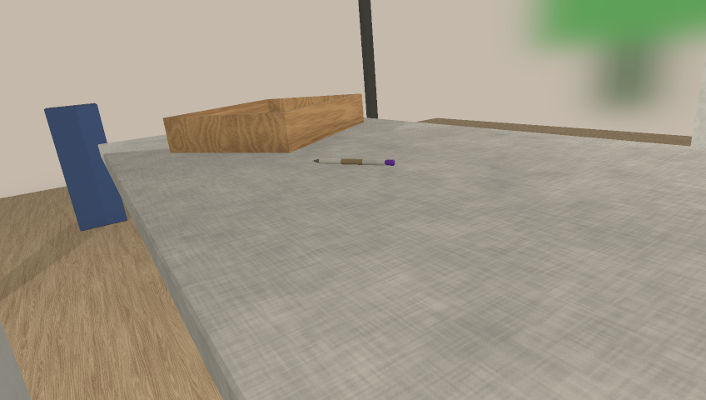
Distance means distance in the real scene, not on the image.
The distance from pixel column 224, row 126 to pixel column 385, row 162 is 30.4 centimetres.
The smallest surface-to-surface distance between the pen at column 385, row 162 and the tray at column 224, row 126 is 9.9 centimetres.
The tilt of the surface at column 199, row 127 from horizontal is 90°.
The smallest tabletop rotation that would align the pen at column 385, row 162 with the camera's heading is 63°.
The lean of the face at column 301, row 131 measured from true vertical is 0°.
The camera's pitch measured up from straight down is 72°.
